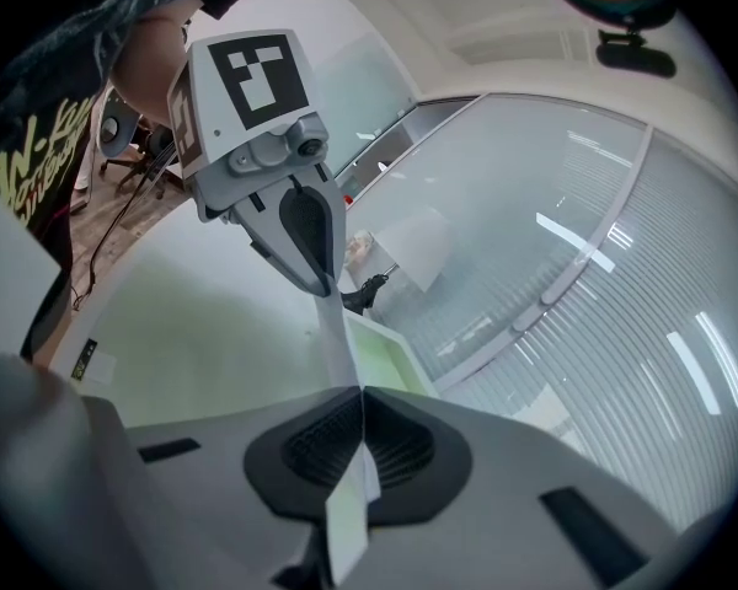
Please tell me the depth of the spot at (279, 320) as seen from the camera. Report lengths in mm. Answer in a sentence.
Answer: The camera is separated from the spot at (279, 320) by 267 millimeters.
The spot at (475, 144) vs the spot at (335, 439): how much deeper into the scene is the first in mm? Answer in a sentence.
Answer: The extra depth of the spot at (475, 144) over the spot at (335, 439) is 583 millimeters.
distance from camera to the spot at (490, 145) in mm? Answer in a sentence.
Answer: The distance between the camera and the spot at (490, 145) comes out to 602 millimeters.
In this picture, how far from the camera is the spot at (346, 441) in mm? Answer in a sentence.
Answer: The z-distance from the camera to the spot at (346, 441) is 82 millimeters.
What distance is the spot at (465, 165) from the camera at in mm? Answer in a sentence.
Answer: Seen from the camera, the spot at (465, 165) lies at a depth of 646 millimeters.
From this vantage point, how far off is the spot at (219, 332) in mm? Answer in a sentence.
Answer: The camera sees the spot at (219, 332) at a depth of 176 millimeters.
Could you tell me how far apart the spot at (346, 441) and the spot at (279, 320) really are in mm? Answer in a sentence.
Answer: The Euclidean distance from the spot at (346, 441) to the spot at (279, 320) measures 227 millimeters.
